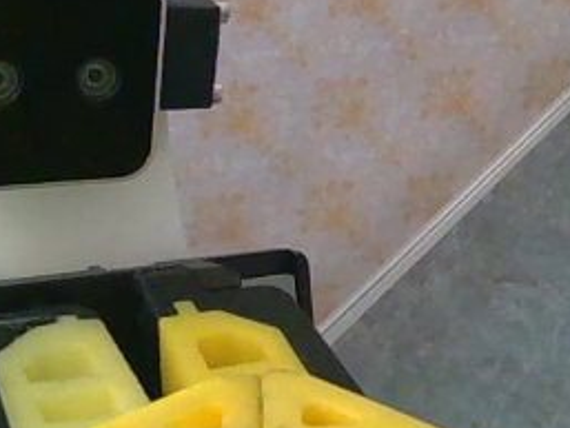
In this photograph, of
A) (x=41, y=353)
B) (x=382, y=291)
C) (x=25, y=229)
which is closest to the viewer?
(x=41, y=353)

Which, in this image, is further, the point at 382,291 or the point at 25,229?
the point at 382,291

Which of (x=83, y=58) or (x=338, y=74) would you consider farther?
(x=338, y=74)

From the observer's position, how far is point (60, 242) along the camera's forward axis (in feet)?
0.572

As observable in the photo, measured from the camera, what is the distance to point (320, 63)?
70.1cm

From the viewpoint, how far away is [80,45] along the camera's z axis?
0.154 meters

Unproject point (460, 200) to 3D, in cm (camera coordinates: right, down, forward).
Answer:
(14.1, -1.2, 71.0)

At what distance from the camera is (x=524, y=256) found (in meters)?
0.593

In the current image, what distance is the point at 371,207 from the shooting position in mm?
761

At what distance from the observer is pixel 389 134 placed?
739 millimetres

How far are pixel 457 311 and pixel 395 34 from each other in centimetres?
23.8

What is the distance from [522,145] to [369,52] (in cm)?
14.3

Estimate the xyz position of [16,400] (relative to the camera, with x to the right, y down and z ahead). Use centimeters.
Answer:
(-3.7, 2.5, 12.4)

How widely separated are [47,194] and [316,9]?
0.545 m

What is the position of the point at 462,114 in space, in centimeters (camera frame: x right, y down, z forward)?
(15.3, -8.7, 74.7)

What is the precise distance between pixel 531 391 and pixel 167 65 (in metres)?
0.402

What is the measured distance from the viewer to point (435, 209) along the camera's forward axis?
776 millimetres

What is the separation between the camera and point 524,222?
61.3 centimetres

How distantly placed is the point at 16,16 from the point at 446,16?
606 mm

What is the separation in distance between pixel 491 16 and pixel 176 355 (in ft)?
2.092

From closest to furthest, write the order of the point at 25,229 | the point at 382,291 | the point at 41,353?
the point at 41,353 → the point at 25,229 → the point at 382,291

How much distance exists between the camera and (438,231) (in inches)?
26.98

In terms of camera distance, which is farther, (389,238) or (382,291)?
(389,238)
